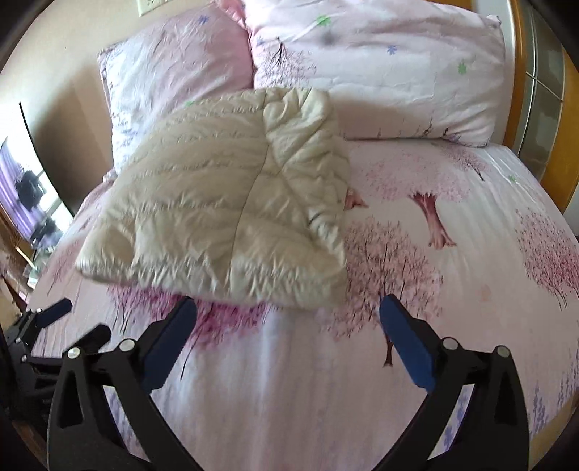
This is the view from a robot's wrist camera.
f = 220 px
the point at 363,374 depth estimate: 0.142 metres
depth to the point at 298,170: 0.207 metres
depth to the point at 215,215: 0.168 metres
